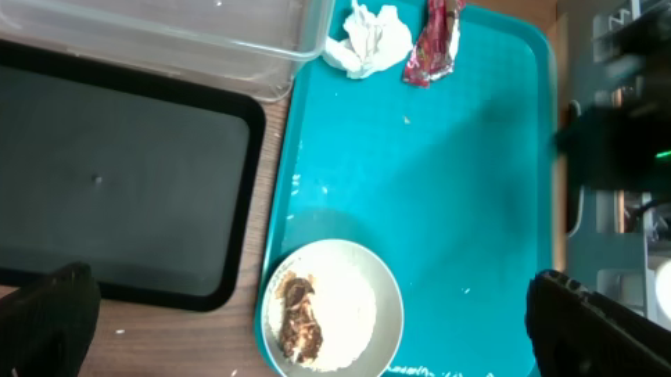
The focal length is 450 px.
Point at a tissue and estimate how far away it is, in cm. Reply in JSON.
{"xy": [376, 46], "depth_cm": 45.9}
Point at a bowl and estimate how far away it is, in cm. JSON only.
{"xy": [308, 251], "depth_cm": 40.8}
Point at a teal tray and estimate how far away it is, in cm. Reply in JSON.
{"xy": [413, 178], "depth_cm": 46.5}
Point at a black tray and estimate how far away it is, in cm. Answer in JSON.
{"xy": [71, 160], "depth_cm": 39.1}
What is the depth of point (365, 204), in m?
0.445
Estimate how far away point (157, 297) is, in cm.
37.7
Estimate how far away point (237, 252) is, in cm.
39.5
